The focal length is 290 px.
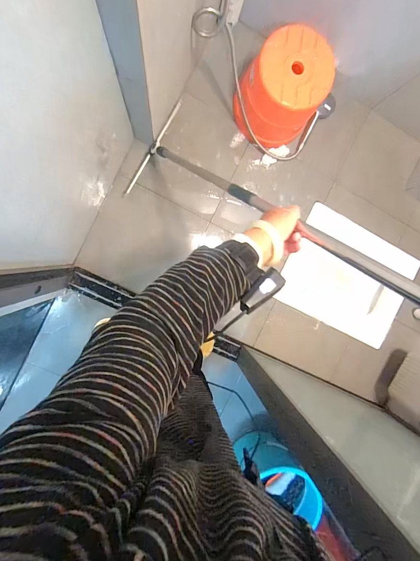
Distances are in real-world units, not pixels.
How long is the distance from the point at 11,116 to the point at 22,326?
81.2cm

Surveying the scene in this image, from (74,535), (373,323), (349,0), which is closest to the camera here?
(74,535)

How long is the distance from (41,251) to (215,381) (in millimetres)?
762

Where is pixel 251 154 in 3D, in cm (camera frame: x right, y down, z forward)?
(16.4, -49.8, 114.0)

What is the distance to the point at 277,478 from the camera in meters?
1.029

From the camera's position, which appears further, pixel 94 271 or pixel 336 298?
pixel 336 298

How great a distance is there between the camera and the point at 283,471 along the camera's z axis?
102.5 cm

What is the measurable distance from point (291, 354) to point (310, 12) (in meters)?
1.364

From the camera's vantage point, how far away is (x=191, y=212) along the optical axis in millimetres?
1127

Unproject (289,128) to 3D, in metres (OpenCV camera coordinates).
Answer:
(0.305, -0.582, 1.107)

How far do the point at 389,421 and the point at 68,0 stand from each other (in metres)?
1.430

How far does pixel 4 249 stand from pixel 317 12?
1378 millimetres

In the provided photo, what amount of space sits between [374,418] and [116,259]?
1133 millimetres

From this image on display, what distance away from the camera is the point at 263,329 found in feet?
4.006

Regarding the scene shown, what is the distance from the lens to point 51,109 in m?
0.549

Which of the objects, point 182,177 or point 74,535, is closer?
point 74,535

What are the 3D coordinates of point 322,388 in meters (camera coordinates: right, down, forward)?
(0.457, 0.441, 1.174)

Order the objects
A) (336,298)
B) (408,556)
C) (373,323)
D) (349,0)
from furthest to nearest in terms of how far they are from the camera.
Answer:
(336,298), (373,323), (349,0), (408,556)

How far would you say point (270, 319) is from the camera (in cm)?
122.1

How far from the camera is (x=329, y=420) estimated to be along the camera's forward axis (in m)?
1.094

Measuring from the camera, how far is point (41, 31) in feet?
1.388

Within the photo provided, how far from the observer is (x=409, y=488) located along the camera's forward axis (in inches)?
35.60

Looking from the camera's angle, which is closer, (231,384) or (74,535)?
(74,535)
